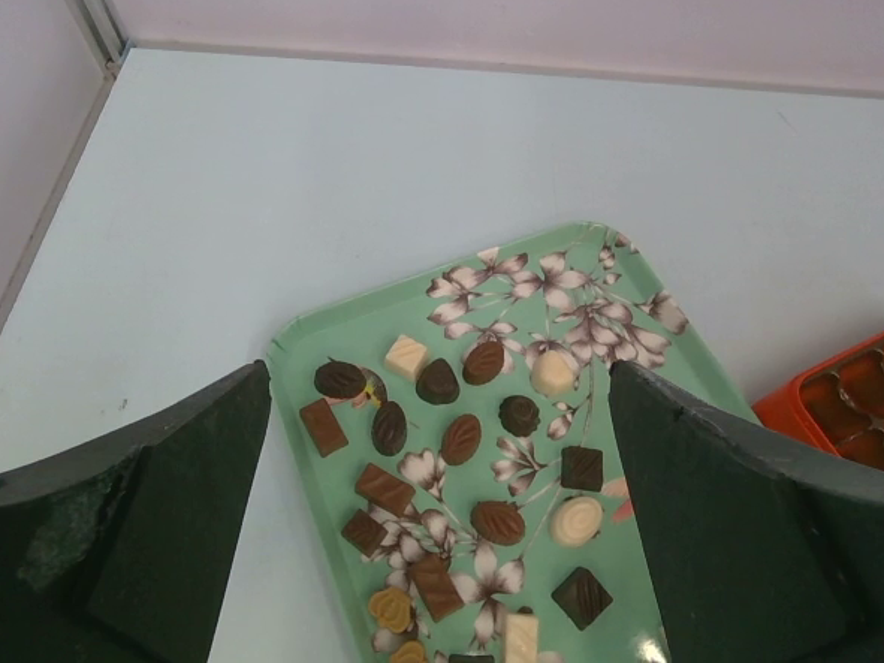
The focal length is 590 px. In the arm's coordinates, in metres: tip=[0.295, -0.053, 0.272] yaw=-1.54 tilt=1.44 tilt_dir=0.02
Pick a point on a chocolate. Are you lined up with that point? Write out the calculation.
Chocolate: at (581, 594)
Going straight down, the gripper lands at: (420, 550)
Offset right in the picture ≈ 0.097 m
Offset up in the picture ≈ -0.026 m
Picture right, in the arm's axes = (cos(yaw), sin(yaw)) = (cos(-1.54), sin(-1.54)) = (0.031, -1.000)
Picture up, in the arm's axes = (-sin(yaw), cos(yaw)) = (1.000, 0.031)
Move = offset right × picture right + offset up × picture up = 0.097 × (0.031, -1.000) + (-0.026) × (1.000, 0.031) = (-0.023, -0.098) m
Goal = tip + move = (0.295, -0.053) + (-0.023, -0.098) = (0.272, -0.151) m
Distance to move = √((-0.023)² + (-0.098)²) = 0.101 m
Lined up (within 0.02 m)? 0.101 ≥ 0.02, so no
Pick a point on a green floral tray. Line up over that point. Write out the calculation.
Green floral tray: at (570, 289)
Going straight down, the gripper lands at: (420, 550)
Offset right in the picture ≈ 0.118 m
Offset up in the picture ≈ 0.196 m
Picture right, in the arm's axes = (cos(yaw), sin(yaw)) = (cos(-1.54), sin(-1.54)) = (0.031, -1.000)
Picture up, in the arm's axes = (-sin(yaw), cos(yaw)) = (1.000, 0.031)
Move = offset right × picture right + offset up × picture up = 0.118 × (0.031, -1.000) + 0.196 × (1.000, 0.031) = (0.200, -0.112) m
Goal = tip + move = (0.295, -0.053) + (0.200, -0.112) = (0.495, -0.165) m
Distance to move = √(0.200² + (-0.112)²) = 0.229 m
Lined up already (within 0.02 m)? 0.229 ≥ 0.02, so no
